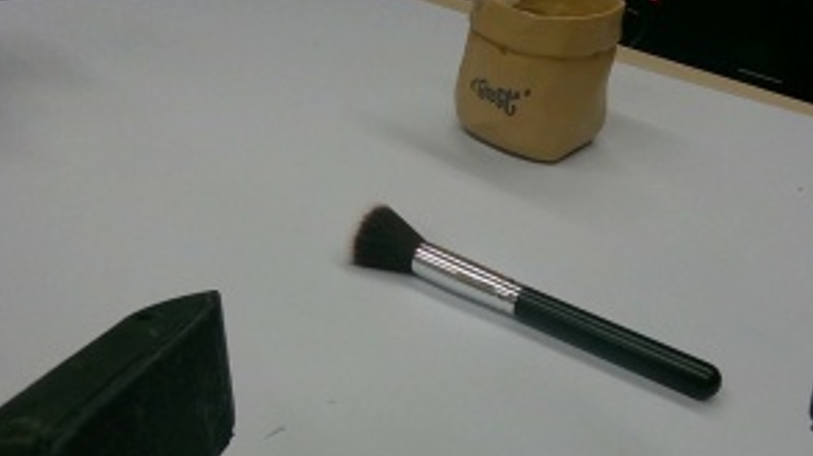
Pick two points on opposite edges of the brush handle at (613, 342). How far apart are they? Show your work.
Real span ≈ 7.2 cm
Edge pixels: (519, 301), (716, 387)
Apparent span = √((716 - 519)² + (387 - 301)²) = 215 px
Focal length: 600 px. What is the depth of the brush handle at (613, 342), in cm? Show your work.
Distance from the camera = focal length × real span / apparent span = 600 × 7.2 / 215 = 20.1 cm
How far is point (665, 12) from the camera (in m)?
1.89
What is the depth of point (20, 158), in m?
0.30
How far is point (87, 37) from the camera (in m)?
0.44
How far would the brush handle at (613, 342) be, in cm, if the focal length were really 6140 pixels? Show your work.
Distance from the camera = focal length × real span / apparent span = 6140 × 7.2 / 215 = 205.6 cm
